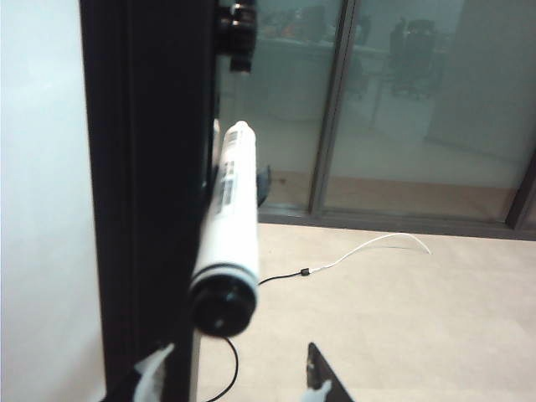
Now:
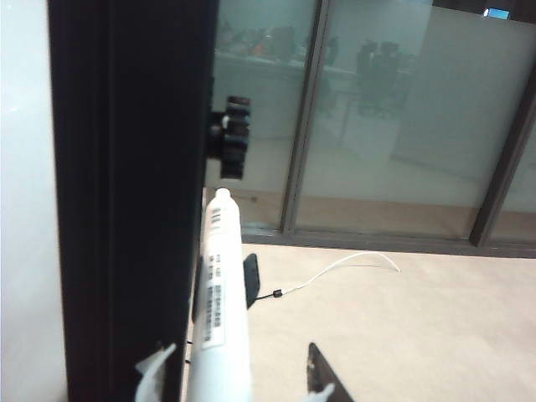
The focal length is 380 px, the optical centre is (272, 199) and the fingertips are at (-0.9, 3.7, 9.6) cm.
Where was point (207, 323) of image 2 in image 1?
[219, 203]
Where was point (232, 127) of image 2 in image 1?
[239, 14]
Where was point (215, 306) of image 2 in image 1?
[227, 192]
